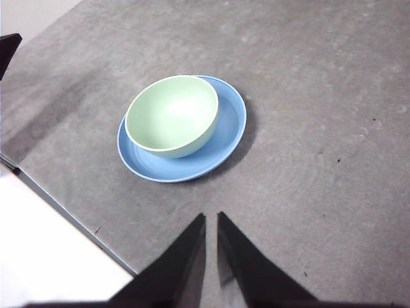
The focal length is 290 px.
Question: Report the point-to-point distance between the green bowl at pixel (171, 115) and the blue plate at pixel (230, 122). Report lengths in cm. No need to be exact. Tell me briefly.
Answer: 9 cm or so.

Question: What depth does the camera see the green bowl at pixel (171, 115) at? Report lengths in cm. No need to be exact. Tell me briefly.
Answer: Around 45 cm.

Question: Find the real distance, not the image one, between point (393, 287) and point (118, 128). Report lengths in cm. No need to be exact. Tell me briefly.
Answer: roughly 43 cm

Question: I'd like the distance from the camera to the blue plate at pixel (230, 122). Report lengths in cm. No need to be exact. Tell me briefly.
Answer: The depth is 43 cm.

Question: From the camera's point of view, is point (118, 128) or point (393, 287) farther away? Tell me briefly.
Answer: That would be point (118, 128).

